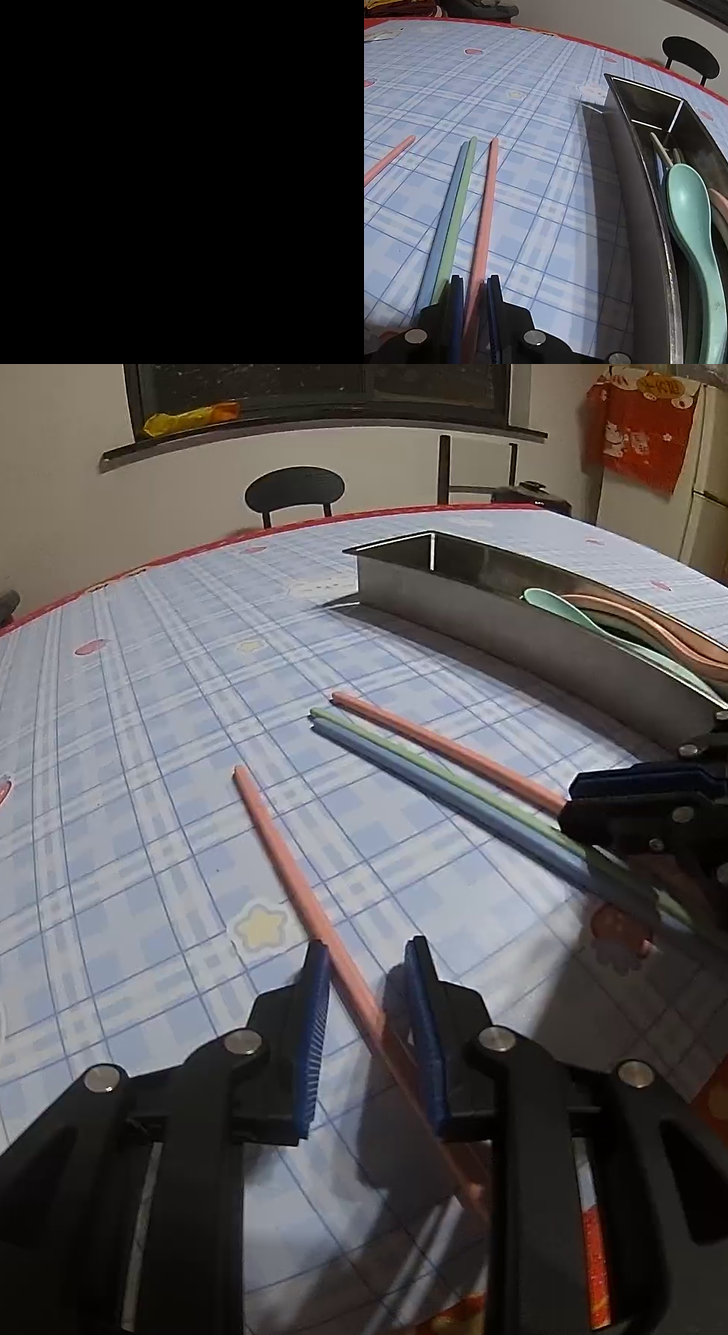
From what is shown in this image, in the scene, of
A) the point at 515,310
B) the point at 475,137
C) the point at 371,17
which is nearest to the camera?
the point at 515,310

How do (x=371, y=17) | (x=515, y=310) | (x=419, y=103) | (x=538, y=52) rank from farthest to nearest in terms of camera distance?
(x=371, y=17), (x=538, y=52), (x=419, y=103), (x=515, y=310)

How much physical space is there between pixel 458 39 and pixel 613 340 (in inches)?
17.89

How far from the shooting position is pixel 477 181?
0.584ft

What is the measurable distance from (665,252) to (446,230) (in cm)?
11.5

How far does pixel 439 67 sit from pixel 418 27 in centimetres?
25.8

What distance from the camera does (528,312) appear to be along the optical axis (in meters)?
0.094

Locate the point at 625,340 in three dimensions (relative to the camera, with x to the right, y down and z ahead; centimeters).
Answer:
(4.5, 7.7, 12.2)

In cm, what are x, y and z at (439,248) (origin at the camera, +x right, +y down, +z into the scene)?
(-5.6, 3.5, 13.7)

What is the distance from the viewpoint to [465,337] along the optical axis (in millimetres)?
107

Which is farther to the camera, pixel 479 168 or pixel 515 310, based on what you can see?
pixel 479 168

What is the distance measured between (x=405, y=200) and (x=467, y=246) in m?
0.051

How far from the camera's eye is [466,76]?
0.296m

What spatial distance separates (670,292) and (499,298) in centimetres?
7.1

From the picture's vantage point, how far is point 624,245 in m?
0.166

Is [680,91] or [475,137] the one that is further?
[680,91]

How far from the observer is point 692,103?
396mm

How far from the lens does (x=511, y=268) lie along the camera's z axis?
139 millimetres

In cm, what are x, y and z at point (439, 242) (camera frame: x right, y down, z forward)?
(-5.7, 3.3, 14.0)

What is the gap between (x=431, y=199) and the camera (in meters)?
0.160

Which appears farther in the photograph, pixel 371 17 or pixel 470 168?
pixel 371 17

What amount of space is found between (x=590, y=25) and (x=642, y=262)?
1235mm

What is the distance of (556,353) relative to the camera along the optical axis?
2.79 inches
